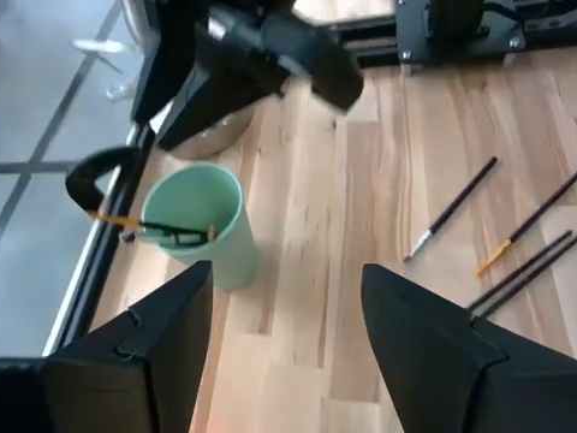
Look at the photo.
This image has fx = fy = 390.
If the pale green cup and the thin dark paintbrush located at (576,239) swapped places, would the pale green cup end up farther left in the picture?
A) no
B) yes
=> A
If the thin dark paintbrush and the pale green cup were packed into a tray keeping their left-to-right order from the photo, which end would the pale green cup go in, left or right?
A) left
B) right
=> A
